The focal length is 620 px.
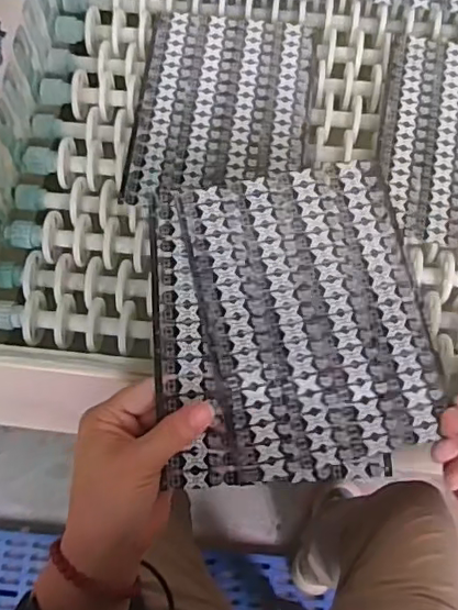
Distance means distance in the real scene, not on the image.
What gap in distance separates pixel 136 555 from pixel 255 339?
154mm

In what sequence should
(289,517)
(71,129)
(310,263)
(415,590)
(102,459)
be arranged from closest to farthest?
(102,459), (310,263), (71,129), (415,590), (289,517)

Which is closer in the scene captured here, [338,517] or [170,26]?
[170,26]

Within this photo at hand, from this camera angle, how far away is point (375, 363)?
39.7 centimetres

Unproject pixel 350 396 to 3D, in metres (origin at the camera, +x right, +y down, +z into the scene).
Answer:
(0.076, 0.057, 0.390)

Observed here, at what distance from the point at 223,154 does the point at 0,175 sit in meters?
0.177

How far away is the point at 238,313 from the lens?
15.82 inches

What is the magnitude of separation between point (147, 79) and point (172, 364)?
0.894 feet

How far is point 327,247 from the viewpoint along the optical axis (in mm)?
418

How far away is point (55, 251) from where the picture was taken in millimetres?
507

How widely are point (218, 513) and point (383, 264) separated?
3.321 feet

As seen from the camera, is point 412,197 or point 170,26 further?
point 170,26

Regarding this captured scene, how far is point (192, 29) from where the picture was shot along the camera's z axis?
56.1 centimetres

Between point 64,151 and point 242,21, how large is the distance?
197 mm

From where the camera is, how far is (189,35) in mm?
559

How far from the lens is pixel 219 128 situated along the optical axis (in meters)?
0.523

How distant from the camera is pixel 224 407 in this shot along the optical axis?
38.6 centimetres

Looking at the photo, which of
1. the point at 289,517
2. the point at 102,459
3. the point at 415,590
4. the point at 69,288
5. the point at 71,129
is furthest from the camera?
the point at 289,517

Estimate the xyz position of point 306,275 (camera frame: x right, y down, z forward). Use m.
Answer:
(0.051, -0.019, 0.412)

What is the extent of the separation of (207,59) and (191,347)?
0.926 ft

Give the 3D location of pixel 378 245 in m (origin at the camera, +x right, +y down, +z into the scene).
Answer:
(0.100, -0.039, 0.420)

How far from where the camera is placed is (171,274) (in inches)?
16.06
